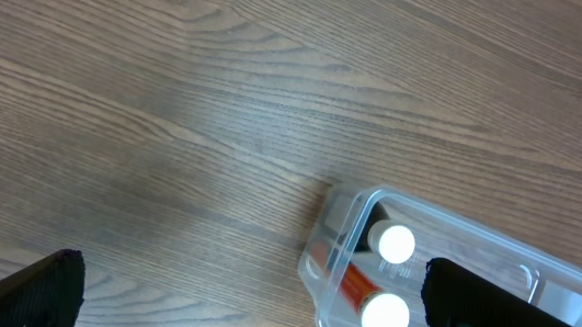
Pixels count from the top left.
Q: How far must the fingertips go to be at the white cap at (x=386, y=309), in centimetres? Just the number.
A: 19.4
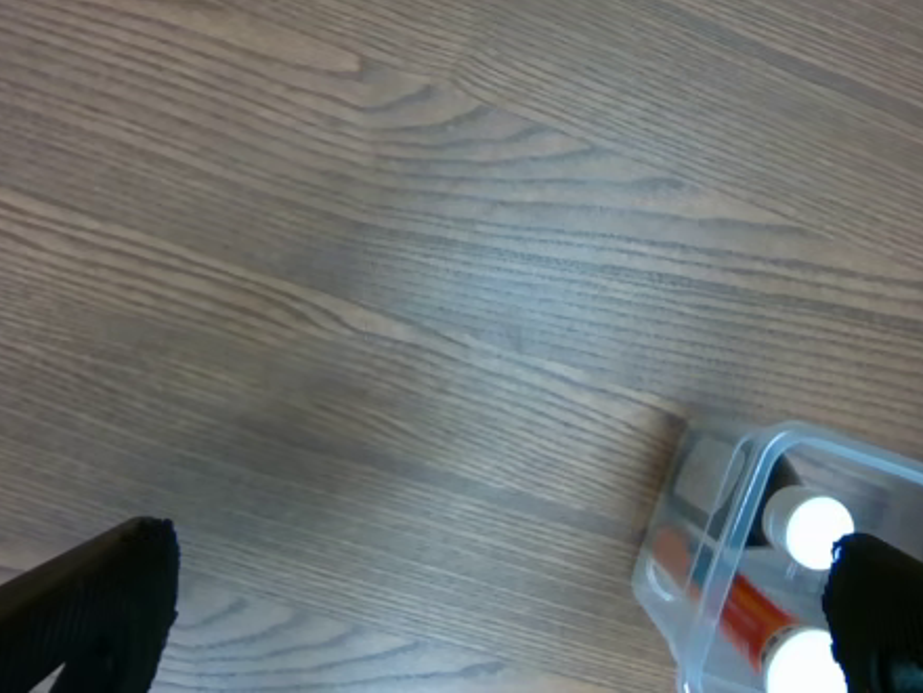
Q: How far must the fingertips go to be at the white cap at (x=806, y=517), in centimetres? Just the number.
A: 22.0
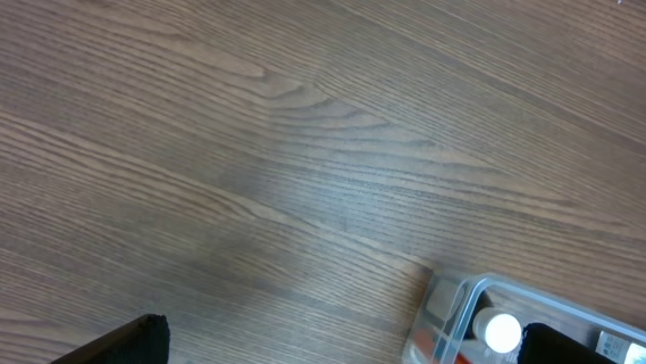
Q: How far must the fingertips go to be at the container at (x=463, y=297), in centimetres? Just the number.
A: 24.4
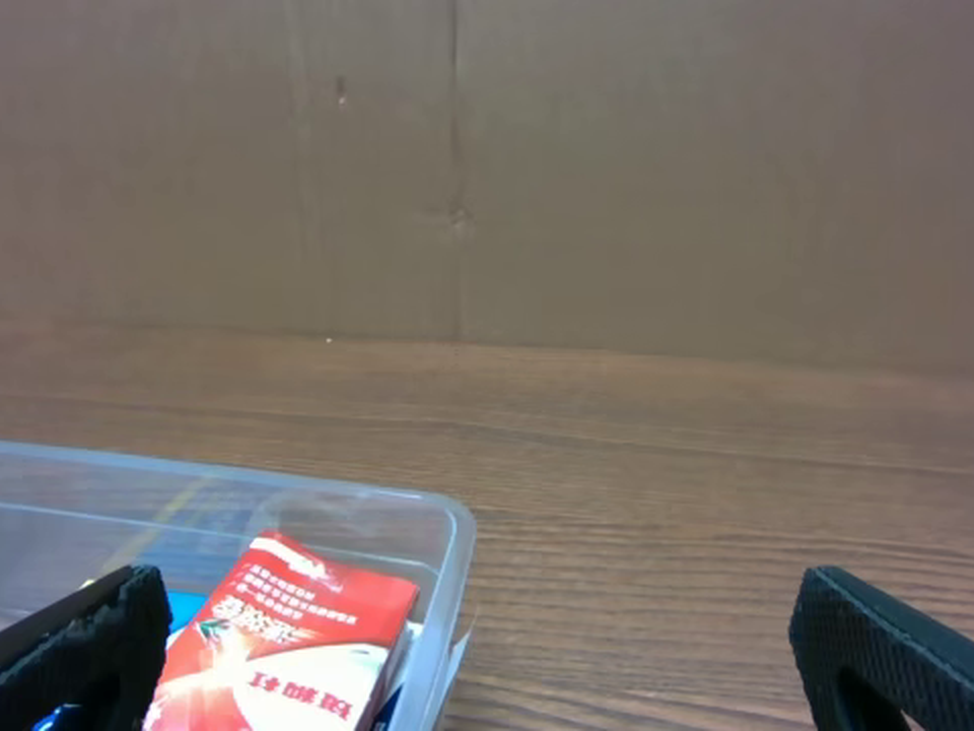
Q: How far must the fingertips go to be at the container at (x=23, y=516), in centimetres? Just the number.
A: 30.6
